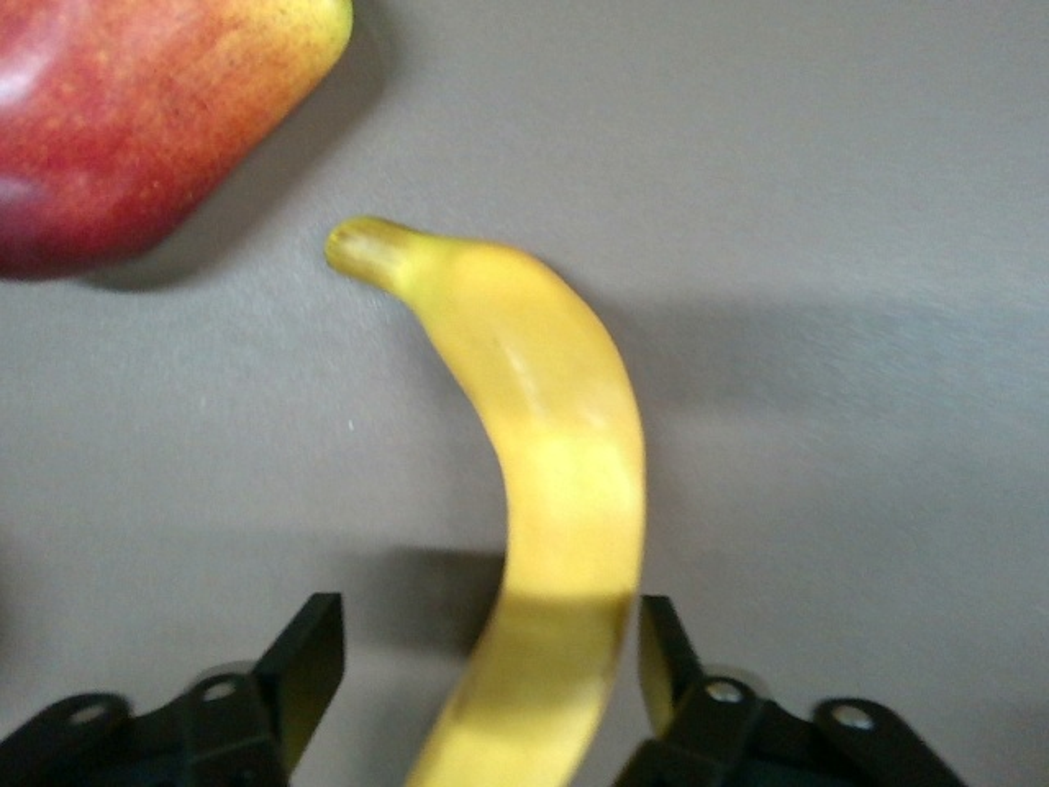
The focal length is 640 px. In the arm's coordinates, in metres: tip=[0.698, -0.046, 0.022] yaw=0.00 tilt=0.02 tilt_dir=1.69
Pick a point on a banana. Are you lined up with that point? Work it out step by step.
Banana: at (526, 348)
Going straight down, the gripper lands at: (489, 640)
Offset right in the picture ~ 0.011 m
Offset up in the picture ~ 0.075 m
Picture right, in the arm's axes = (cos(yaw), sin(yaw)) = (cos(0.00), sin(0.00)) = (1.000, 0.000)
Picture up, in the arm's axes = (-sin(yaw), cos(yaw)) = (0.000, 1.000)
Move = offset right * picture right + offset up * picture up = 0.011 * (1.000, 0.000) + 0.075 * (0.000, 1.000) = (0.011, 0.075) m
New position = tip + move = (0.698, -0.046) + (0.011, 0.075) = (0.709, 0.029) m
Distance to move = sqrt(0.011**2 + 0.075**2) = 0.076 m
Lined up (within 0.02 m)? 0.076 >= 0.02, so no
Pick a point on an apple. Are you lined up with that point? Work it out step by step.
Apple: at (136, 99)
Going straight down, the gripper lands at: (489, 640)
Offset right in the picture ~ -0.068 m
Offset up in the picture ~ 0.128 m
Picture right, in the arm's axes = (cos(yaw), sin(yaw)) = (cos(0.00), sin(0.00)) = (1.000, 0.000)
Picture up, in the arm's axes = (-sin(yaw), cos(yaw)) = (0.000, 1.000)
Move = offset right * picture right + offset up * picture up = -0.068 * (1.000, 0.000) + 0.128 * (0.000, 1.000) = (-0.068, 0.128) m
New position = tip + move = (0.698, -0.046) + (-0.068, 0.128) = (0.630, 0.082) m
Distance to move = sqrt((-0.068)**2 + 0.128**2) = 0.145 m
Lined up (within 0.02 m)? 0.145 >= 0.02, so no
